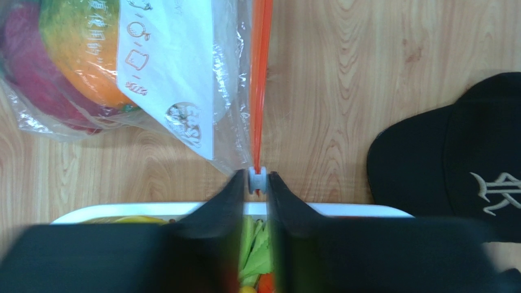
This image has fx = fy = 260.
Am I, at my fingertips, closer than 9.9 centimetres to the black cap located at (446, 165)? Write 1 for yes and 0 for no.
0
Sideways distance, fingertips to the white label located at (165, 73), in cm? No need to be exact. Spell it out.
five centimetres to the left
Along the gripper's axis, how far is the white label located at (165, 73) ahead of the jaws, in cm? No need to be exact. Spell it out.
four centimetres
